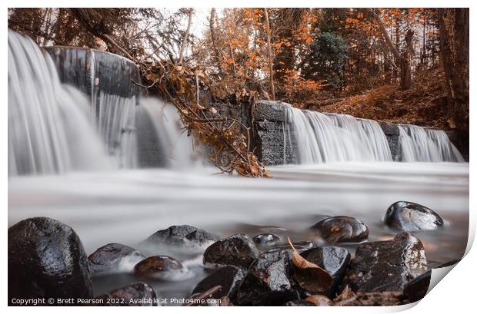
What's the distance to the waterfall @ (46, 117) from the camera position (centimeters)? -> 420.0 centimeters.
